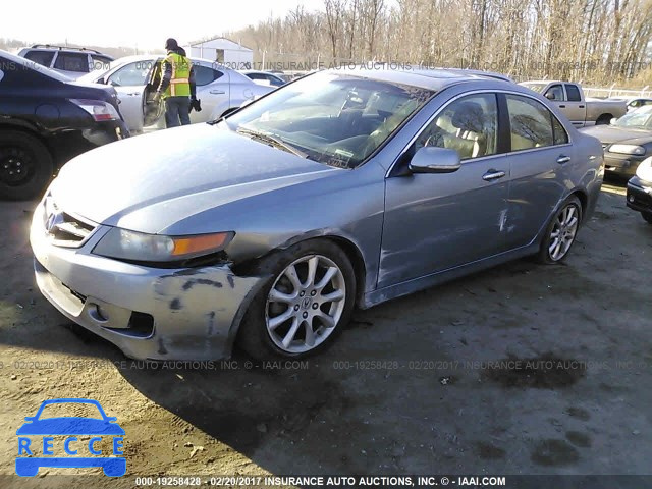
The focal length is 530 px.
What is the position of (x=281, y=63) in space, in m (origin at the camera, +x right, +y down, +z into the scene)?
(-3.41, -13.90, 41.06)

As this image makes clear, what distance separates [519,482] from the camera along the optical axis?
2.36 m

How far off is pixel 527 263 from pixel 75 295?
12.9ft

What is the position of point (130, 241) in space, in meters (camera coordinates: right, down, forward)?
(-0.93, -0.01, 2.54)

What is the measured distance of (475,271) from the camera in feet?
13.4

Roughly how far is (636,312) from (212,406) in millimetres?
3392

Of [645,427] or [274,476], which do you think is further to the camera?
[645,427]

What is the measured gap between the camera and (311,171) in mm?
3074

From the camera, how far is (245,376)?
2.94 m

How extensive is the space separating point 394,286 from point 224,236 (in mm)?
1333

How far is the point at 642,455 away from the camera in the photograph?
258 cm

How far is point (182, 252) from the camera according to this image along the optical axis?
2521 mm

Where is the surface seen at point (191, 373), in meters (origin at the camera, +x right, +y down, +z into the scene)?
(-0.74, 0.71, 2.94)

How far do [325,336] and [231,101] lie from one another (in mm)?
6920

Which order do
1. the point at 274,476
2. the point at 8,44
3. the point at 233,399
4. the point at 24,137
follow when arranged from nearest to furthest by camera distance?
the point at 274,476 < the point at 233,399 < the point at 24,137 < the point at 8,44

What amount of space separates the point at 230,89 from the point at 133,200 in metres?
6.94

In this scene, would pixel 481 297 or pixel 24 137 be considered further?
pixel 24 137

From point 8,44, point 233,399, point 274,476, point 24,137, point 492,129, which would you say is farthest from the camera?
point 8,44

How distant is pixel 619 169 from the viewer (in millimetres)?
8984

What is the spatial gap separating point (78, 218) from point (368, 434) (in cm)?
181

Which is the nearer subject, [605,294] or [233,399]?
[233,399]

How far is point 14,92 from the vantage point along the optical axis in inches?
209

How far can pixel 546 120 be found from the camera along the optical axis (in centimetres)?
457
